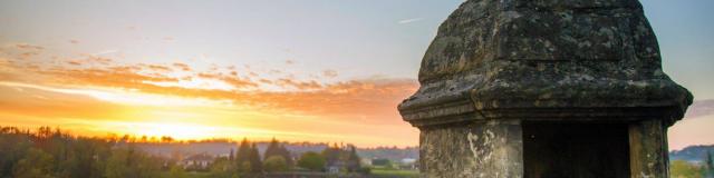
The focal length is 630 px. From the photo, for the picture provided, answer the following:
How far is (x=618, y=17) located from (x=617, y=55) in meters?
0.22

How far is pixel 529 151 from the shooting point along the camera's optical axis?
3873 mm

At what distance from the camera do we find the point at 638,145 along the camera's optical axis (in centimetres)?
279

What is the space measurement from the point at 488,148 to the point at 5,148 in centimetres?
8803

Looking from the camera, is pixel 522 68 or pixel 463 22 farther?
pixel 463 22

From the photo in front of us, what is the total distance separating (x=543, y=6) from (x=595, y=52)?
320 mm

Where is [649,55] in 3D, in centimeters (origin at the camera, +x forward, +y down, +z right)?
(281, -15, 130)

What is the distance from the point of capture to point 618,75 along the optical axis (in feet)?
8.89

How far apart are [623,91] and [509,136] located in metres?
0.50

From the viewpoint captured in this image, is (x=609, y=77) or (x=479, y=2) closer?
(x=609, y=77)

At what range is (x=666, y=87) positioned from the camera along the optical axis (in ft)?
8.63

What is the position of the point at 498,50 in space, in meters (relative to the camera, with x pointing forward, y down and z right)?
(2.76, -0.17, 0.61)

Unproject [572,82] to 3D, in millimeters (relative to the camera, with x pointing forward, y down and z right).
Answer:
(2639, -26, 898)

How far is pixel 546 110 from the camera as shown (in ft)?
8.77

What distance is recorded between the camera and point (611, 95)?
2623 mm

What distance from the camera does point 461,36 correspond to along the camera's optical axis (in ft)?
10.4

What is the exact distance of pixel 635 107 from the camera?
2.65m

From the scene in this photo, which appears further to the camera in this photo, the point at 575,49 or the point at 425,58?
the point at 425,58

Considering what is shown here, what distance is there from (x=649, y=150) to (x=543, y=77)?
1.90ft

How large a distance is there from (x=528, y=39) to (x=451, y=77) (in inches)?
19.3

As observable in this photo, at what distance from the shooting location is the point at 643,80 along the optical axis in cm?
268
